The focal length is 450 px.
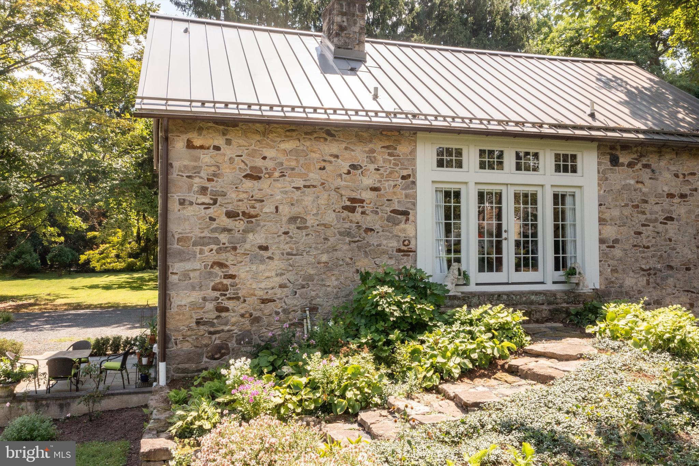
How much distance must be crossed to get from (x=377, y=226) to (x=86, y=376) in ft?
18.4

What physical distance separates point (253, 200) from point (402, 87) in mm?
3442

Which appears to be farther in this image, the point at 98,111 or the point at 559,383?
the point at 98,111

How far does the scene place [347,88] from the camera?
7.45m

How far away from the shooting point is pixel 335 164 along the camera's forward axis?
675 cm

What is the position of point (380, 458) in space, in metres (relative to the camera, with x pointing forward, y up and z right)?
(3.33, -1.65, 0.22)

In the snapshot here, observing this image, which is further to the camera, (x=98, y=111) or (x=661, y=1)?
(x=98, y=111)

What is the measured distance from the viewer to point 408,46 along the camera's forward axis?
10.1m

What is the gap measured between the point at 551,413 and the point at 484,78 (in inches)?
279

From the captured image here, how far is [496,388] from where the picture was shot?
462cm

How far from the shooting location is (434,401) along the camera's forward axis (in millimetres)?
4473

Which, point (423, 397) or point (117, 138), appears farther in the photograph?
point (117, 138)

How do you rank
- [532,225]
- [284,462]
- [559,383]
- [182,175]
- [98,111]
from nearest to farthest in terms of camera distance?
[284,462], [559,383], [182,175], [532,225], [98,111]

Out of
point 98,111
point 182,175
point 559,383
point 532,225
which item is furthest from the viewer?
point 98,111

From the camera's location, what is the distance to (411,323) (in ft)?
19.8

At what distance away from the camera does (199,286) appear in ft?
20.1

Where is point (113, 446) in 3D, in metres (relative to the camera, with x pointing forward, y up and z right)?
(5.80, -2.73, -3.02)

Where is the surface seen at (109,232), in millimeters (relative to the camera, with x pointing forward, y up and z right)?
(18219, 27, -9630)

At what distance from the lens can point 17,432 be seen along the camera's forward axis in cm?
537

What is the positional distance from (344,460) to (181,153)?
4.54 m

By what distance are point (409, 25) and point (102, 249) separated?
19.3 meters

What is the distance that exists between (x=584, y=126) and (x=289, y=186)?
501cm

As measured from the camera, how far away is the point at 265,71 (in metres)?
7.46
